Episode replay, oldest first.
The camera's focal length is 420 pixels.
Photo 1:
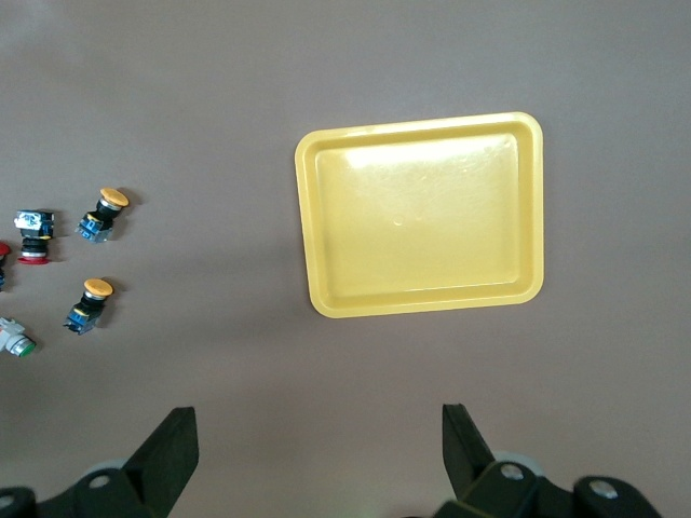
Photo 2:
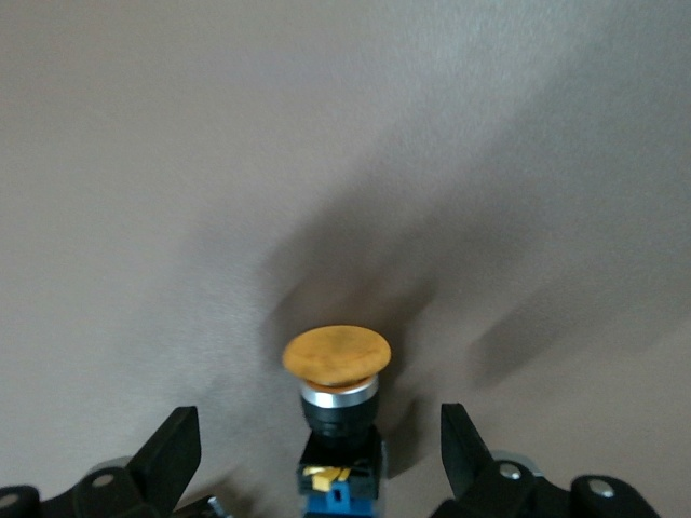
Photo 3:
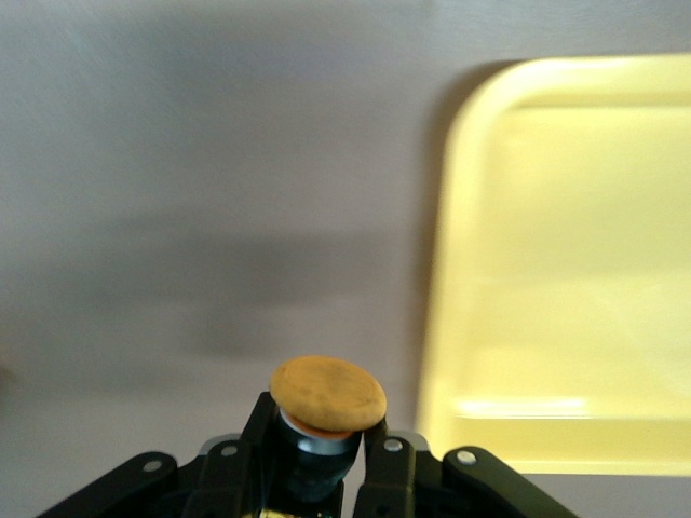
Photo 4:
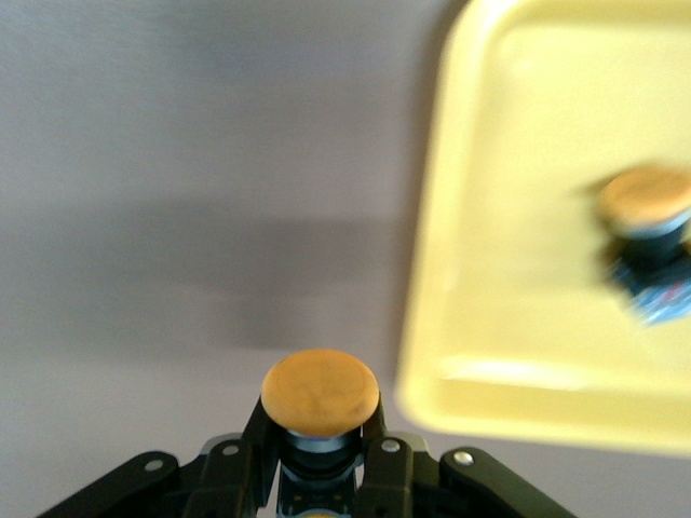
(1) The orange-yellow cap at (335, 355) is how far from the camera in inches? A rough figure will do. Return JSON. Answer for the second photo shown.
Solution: {"value_in": 6}
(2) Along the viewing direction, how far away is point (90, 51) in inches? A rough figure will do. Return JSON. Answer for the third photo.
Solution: {"value_in": 7}
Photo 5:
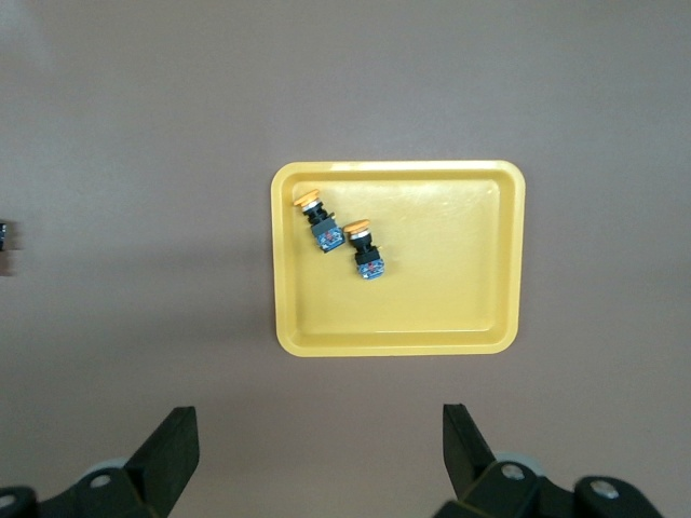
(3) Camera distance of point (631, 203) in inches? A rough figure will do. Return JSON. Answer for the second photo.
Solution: {"value_in": 6}
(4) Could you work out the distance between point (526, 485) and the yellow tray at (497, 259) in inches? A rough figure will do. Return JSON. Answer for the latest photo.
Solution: {"value_in": 20}
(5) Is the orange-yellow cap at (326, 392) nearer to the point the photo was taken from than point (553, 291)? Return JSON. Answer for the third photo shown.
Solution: {"value": true}
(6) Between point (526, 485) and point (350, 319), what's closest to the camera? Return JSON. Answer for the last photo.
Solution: {"value": "point (526, 485)"}
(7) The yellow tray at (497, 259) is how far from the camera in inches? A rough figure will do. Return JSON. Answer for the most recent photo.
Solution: {"value_in": 23}
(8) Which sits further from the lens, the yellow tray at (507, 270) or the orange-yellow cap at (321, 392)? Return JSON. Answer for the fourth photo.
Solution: {"value": "yellow tray"}
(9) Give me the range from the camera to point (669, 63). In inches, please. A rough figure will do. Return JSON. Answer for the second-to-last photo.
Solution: {"value_in": 7}
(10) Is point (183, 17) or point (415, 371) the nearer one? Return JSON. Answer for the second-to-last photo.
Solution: {"value": "point (183, 17)"}
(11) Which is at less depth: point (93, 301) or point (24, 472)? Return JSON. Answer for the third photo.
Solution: {"value": "point (93, 301)"}
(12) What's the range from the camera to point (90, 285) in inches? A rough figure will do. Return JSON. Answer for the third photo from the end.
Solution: {"value_in": 10}
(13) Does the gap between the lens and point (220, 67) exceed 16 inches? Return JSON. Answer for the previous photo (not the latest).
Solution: {"value": false}
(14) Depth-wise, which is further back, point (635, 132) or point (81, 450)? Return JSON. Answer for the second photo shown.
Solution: {"value": "point (81, 450)"}
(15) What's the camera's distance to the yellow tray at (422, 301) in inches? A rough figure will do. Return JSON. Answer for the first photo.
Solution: {"value_in": 24}
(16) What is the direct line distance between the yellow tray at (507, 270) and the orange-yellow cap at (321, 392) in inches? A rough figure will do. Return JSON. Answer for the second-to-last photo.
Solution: {"value_in": 6}
